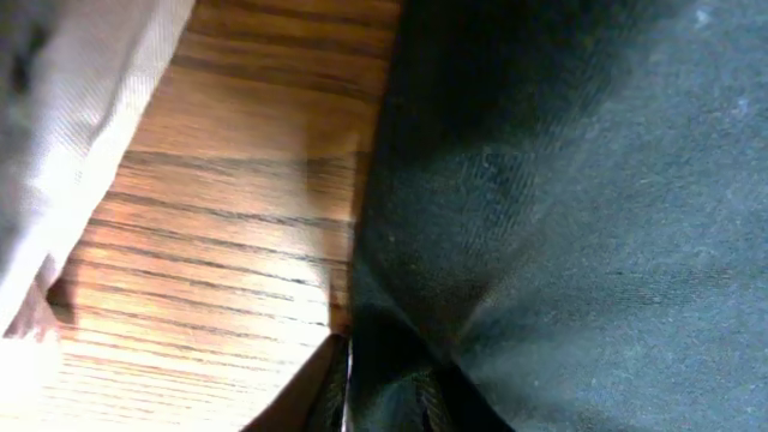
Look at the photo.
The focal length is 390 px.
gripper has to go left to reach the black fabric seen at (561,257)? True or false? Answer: false
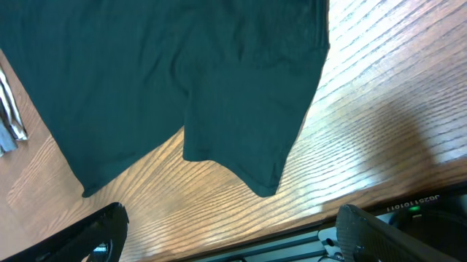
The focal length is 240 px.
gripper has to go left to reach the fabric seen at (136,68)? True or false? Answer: true
